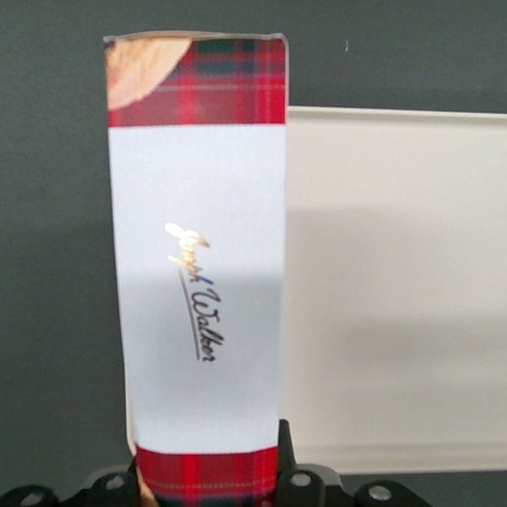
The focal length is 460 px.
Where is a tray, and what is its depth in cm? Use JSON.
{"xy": [458, 297], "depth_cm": 36.1}
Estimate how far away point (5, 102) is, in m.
0.316
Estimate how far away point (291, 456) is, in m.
0.128
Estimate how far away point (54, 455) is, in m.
0.356
